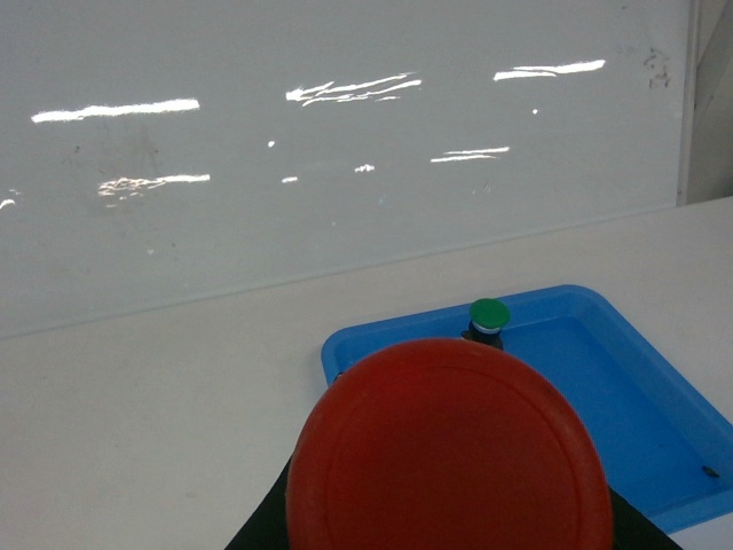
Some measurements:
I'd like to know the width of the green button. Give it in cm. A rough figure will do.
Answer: 4 centimetres
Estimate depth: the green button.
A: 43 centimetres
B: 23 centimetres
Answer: A
